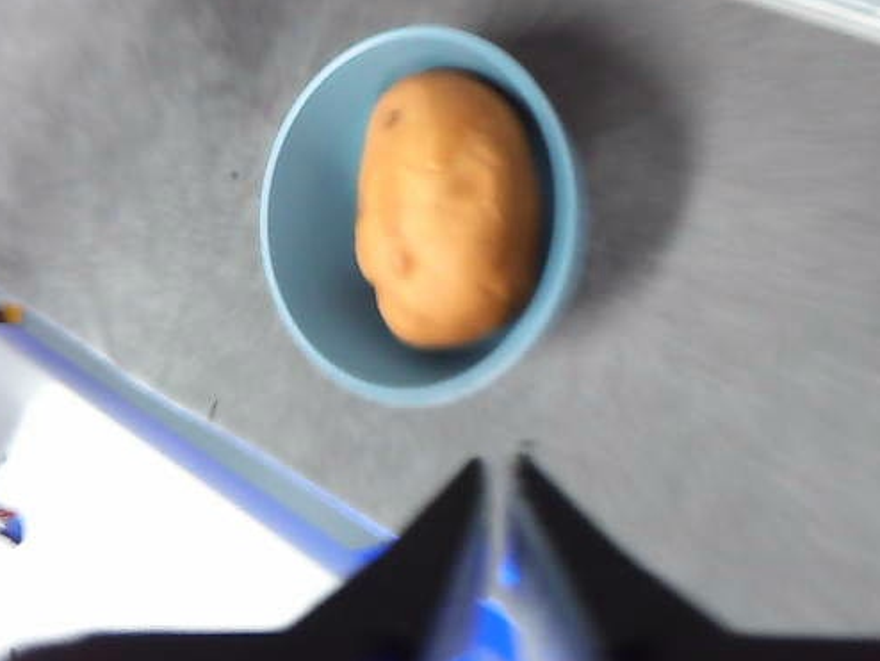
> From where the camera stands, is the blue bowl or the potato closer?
the potato
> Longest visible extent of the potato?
around 9.2 centimeters
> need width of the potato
around 6.1 centimeters
